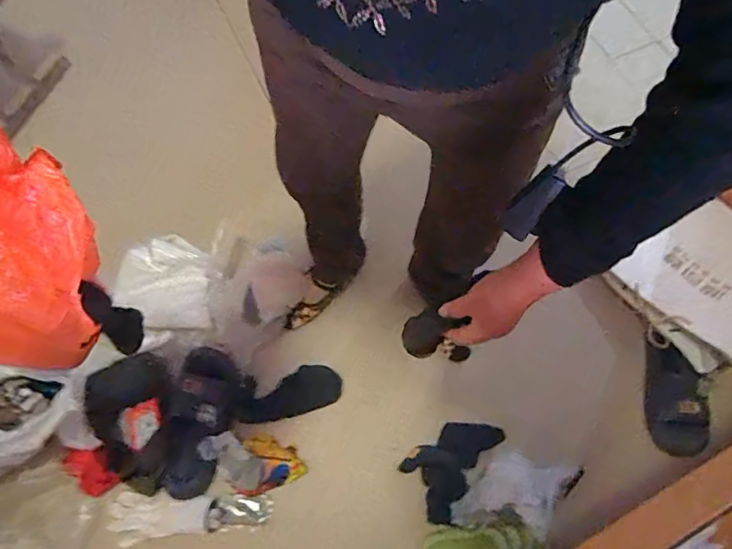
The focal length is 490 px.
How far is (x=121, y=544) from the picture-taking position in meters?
0.950

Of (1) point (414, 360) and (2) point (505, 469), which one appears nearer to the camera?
(2) point (505, 469)

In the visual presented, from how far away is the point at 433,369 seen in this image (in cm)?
107.4

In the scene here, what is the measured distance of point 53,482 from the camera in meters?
0.975

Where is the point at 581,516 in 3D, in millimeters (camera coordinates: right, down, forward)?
(402, 452, 921)

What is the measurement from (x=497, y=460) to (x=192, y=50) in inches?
42.13

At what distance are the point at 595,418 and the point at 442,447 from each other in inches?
12.74

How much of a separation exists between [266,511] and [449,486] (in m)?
0.366

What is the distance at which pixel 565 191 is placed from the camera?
0.436 metres

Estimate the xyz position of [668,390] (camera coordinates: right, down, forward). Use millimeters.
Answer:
(637, 243, 1037)

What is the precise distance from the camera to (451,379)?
1.066m

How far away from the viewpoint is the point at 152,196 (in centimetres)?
104.6

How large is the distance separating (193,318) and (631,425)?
93.5 cm

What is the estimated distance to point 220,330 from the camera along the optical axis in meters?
1.047

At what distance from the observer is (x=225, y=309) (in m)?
1.052

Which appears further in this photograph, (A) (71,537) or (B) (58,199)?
(A) (71,537)

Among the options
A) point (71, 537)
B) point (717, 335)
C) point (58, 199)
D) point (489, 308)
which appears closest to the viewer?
point (58, 199)

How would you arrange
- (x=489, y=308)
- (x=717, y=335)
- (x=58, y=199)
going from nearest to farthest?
(x=58, y=199) → (x=489, y=308) → (x=717, y=335)

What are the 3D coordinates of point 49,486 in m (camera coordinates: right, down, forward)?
(-0.623, 0.417, 0.971)

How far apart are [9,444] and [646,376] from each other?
4.020 ft

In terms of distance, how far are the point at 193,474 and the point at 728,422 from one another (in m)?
1.080

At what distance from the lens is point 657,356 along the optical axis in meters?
1.076

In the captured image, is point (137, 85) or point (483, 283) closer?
point (483, 283)
